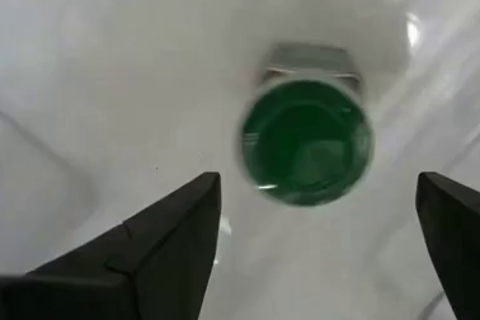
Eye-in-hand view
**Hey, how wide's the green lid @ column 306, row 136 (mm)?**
About 44 millimetres

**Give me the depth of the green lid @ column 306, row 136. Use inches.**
About 5 inches

